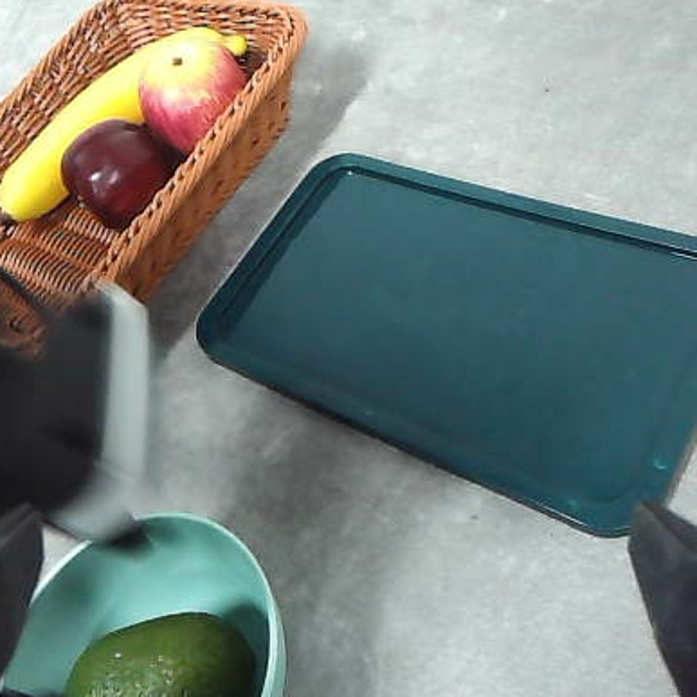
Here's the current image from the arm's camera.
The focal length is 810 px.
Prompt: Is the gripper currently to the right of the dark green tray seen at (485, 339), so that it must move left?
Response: no

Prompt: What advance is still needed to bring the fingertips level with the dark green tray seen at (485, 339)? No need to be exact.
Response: Approximately 28 centimetres.

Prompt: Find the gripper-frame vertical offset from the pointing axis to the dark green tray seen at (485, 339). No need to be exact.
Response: Down by 8 centimetres.

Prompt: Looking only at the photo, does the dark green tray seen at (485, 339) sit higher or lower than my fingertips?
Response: Higher.

